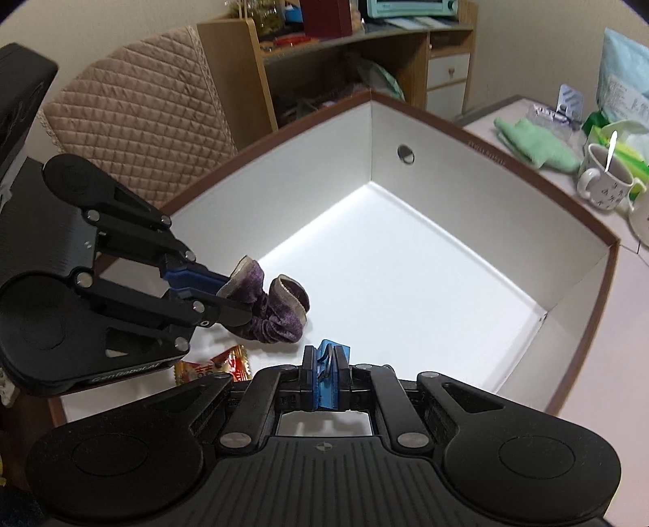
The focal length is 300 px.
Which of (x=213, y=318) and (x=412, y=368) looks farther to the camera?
(x=412, y=368)

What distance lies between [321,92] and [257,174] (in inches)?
35.57

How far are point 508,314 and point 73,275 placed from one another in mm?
299

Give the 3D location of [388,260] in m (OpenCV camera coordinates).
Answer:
(0.059, -0.019, 0.270)

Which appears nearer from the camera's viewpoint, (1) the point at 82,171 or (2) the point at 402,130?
(1) the point at 82,171

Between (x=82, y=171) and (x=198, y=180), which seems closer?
(x=82, y=171)

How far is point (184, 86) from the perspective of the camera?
0.570 m

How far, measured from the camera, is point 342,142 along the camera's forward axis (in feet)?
0.847

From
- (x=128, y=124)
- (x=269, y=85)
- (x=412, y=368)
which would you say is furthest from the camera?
(x=269, y=85)

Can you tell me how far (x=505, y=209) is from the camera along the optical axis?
20.2 centimetres

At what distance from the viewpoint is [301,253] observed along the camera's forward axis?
286 mm

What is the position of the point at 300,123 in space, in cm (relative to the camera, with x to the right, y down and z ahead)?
(-1.8, -12.5, 21.5)

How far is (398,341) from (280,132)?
0.186 m

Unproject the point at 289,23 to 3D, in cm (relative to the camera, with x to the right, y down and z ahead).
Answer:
(-10.3, -78.7, 66.8)

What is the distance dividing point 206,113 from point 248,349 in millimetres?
685

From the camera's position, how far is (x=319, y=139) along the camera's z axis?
0.238 meters

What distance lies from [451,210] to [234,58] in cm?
63.9

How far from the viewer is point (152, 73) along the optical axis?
49.7 centimetres

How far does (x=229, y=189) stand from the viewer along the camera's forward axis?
211 mm

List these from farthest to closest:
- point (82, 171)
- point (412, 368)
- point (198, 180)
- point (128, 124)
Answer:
point (128, 124) > point (412, 368) > point (198, 180) > point (82, 171)

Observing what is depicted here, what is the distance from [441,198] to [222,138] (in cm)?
68.4

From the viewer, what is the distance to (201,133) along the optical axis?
2.237 feet

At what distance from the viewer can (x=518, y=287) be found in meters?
0.238
